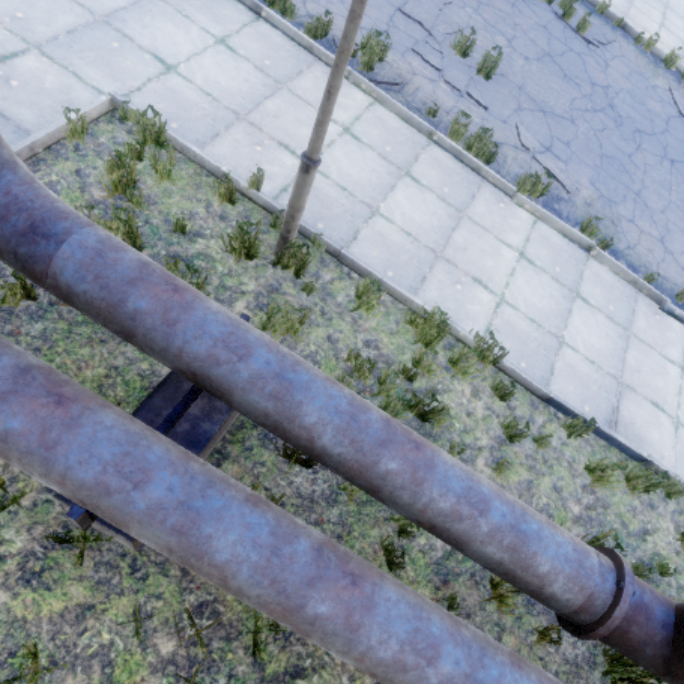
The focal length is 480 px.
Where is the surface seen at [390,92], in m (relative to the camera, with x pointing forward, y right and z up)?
(7.83, 0.77, 3.77)

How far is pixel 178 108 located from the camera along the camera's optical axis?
20.2 feet

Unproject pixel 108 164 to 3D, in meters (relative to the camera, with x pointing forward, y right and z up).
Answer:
(5.25, -2.32, 1.75)

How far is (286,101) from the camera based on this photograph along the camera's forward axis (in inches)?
272

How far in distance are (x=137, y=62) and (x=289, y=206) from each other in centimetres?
313

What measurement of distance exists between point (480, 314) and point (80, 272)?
4421 mm

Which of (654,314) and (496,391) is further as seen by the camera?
(654,314)

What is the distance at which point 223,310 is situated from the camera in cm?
349

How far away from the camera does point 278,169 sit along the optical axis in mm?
6205

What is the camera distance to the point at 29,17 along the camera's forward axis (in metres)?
6.12

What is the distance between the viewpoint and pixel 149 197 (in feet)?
17.6

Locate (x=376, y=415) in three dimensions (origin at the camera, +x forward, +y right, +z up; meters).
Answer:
(3.40, 0.26, -0.54)

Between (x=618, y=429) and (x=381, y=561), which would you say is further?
(x=618, y=429)

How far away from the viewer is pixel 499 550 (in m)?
3.24

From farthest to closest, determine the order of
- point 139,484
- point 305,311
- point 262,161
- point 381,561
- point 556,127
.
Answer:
1. point 556,127
2. point 262,161
3. point 305,311
4. point 381,561
5. point 139,484

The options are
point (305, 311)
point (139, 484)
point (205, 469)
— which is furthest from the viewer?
point (305, 311)

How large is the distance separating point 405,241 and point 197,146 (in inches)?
105

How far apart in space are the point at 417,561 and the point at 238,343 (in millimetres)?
2597

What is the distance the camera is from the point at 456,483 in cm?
329

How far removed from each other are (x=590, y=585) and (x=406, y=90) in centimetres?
746

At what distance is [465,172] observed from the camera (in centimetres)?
747

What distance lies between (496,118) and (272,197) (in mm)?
4826

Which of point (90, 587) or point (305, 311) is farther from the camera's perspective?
point (305, 311)
